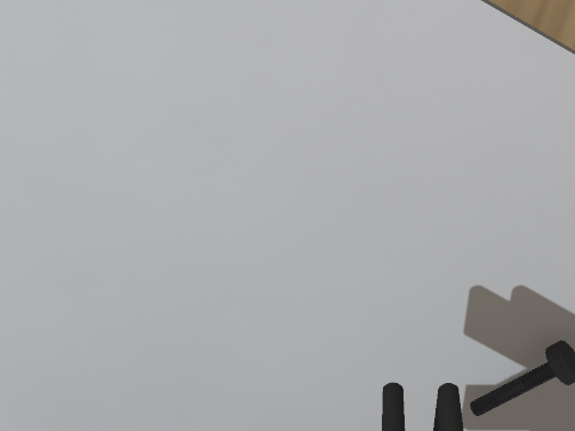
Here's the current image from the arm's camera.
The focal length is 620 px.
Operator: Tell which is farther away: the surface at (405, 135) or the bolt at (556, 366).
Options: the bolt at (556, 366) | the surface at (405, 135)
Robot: the bolt at (556, 366)
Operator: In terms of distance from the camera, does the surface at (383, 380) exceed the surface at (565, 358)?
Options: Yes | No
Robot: Yes
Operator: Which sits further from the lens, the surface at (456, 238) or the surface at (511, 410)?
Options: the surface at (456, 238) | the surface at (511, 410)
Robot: the surface at (511, 410)
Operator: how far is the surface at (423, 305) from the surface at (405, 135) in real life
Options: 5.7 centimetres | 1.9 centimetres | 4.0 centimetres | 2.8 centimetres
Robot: 5.7 centimetres
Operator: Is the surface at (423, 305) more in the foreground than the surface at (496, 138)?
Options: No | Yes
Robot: No
